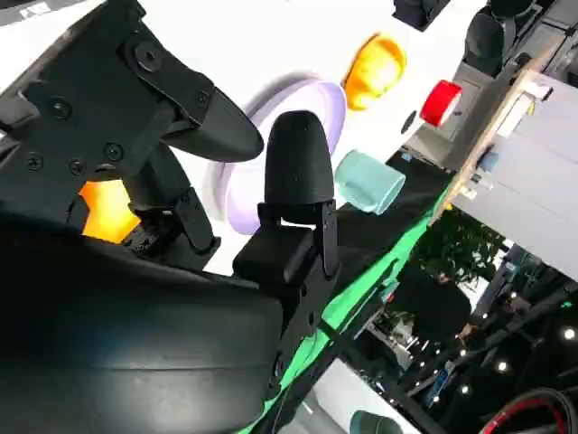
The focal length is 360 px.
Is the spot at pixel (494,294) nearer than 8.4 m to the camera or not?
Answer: Yes
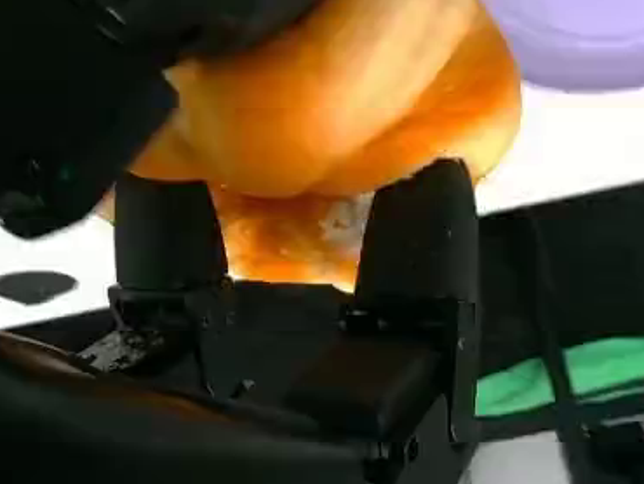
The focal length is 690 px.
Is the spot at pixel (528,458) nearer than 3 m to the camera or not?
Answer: Yes
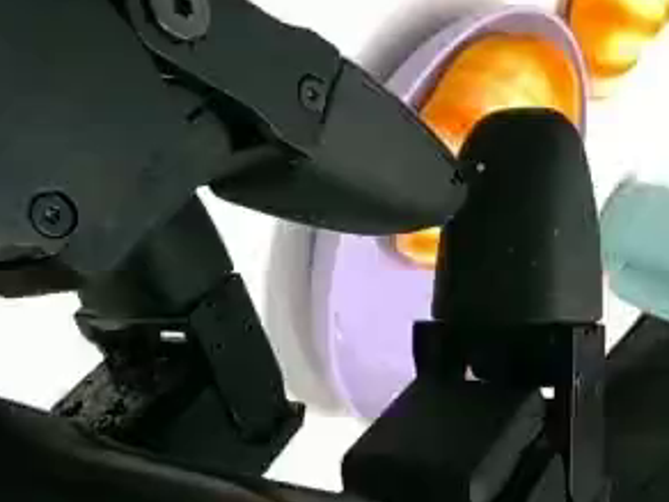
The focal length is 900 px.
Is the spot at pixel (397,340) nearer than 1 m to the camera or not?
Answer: Yes
